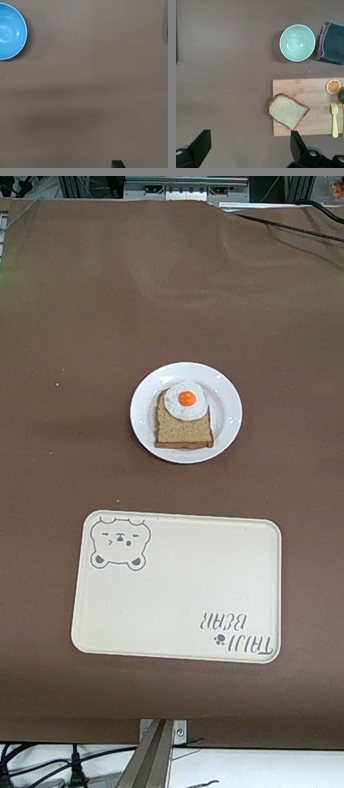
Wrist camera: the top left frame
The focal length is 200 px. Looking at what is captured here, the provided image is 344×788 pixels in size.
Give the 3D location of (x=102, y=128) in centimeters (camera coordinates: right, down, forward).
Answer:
(5.3, 13.1, 60.9)

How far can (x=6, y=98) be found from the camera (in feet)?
1.838

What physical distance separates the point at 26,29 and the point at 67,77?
171 millimetres

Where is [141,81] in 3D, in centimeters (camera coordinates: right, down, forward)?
(16.0, -0.7, 59.2)

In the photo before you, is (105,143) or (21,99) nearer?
(21,99)

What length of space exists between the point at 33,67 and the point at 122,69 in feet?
0.807

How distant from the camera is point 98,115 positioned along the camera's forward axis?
0.600m

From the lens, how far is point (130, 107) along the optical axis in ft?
1.983

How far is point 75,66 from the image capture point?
56.3 cm

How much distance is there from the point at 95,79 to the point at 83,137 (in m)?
0.178

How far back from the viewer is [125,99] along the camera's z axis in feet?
1.963

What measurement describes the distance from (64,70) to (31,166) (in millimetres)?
317

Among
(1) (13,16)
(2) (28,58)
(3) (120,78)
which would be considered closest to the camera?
(1) (13,16)

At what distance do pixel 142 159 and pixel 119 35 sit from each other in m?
0.384

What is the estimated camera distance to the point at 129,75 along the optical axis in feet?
1.918

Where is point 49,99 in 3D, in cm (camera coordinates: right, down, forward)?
(-9.9, 4.4, 57.4)

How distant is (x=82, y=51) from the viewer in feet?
1.827

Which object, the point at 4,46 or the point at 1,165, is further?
the point at 1,165

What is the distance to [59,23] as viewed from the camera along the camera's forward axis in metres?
0.535

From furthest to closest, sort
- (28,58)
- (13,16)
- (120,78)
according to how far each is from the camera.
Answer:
(120,78) > (28,58) > (13,16)

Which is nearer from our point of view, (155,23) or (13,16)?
(13,16)

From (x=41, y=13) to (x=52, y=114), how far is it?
0.280 meters

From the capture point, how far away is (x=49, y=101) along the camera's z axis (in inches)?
22.65
